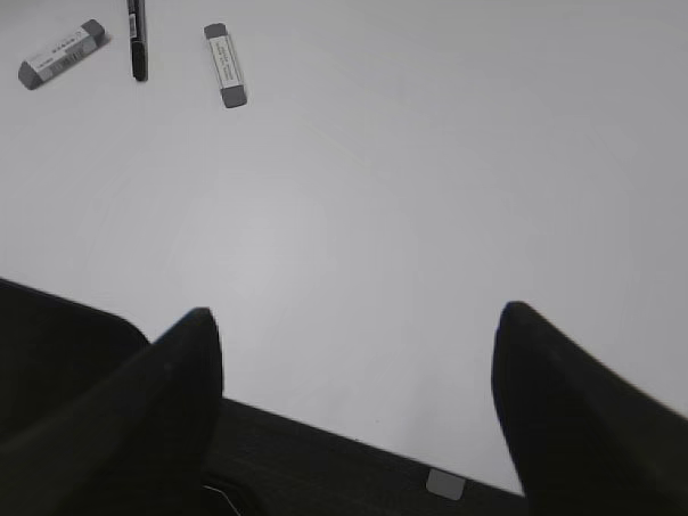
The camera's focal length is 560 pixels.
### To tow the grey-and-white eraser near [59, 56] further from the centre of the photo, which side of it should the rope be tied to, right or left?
left

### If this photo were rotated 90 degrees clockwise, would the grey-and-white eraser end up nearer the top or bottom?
top

